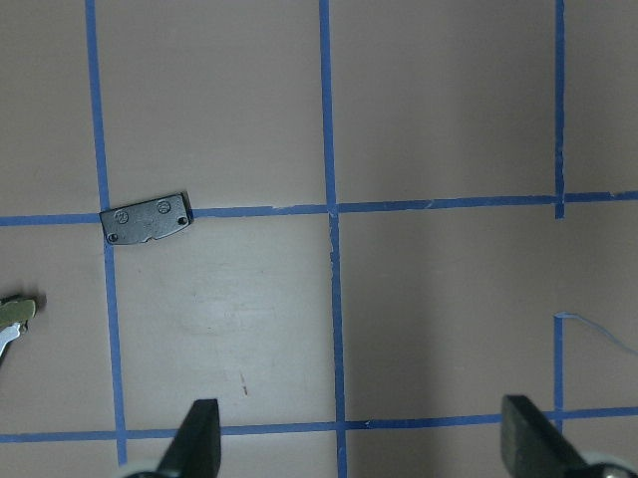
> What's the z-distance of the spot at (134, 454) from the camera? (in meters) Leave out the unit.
0.509
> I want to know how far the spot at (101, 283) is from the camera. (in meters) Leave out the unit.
0.494
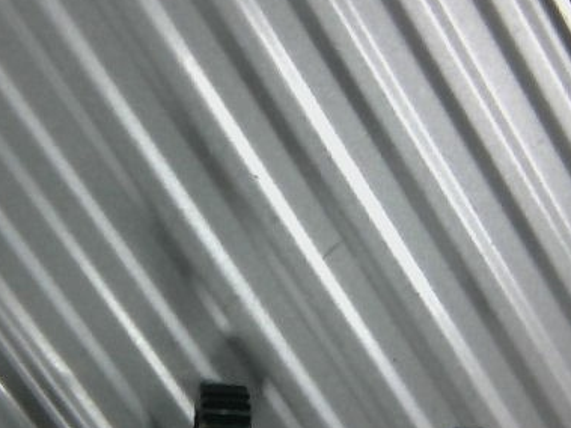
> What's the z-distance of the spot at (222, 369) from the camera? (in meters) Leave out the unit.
0.186
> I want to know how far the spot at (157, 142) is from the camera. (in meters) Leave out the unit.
0.176
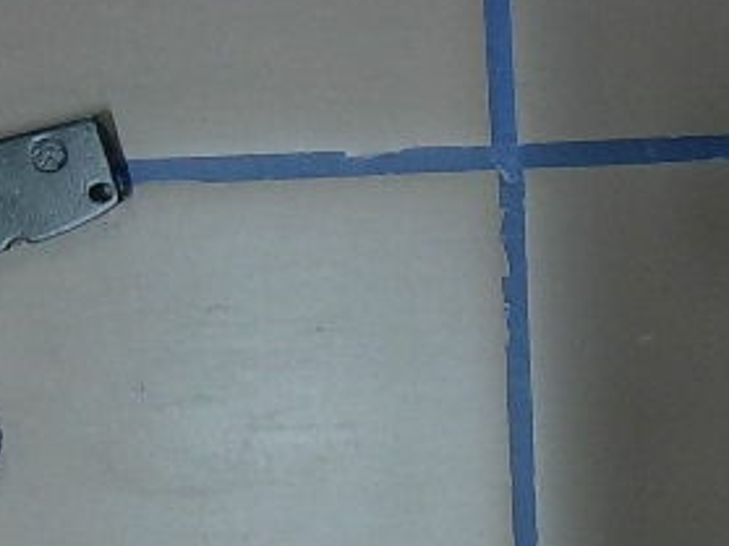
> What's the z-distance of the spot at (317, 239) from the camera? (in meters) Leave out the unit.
0.486
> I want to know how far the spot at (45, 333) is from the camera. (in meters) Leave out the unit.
0.504
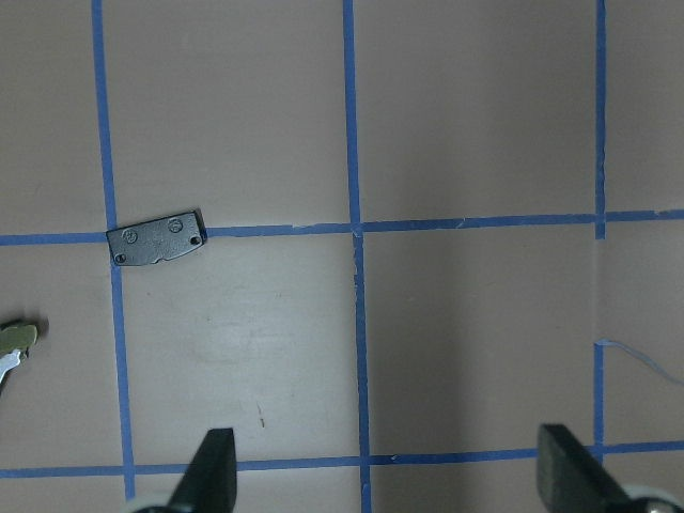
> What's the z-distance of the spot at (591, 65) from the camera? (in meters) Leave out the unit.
0.481
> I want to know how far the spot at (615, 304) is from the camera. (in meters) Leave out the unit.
0.499
